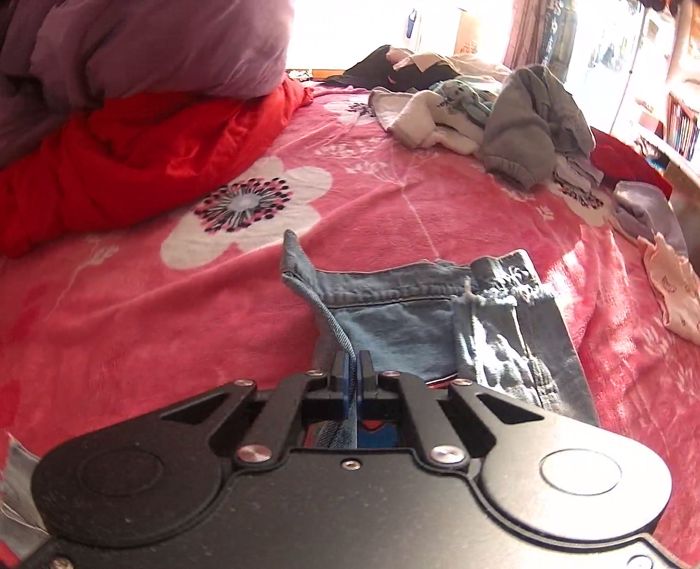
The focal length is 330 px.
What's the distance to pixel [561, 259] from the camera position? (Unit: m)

0.340 metres

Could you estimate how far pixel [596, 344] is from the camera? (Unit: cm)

25.9 centimetres

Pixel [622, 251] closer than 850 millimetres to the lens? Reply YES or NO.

YES

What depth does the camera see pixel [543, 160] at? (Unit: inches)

18.0 inches

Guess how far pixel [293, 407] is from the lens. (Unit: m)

0.078 metres

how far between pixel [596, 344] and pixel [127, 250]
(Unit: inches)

20.0 inches

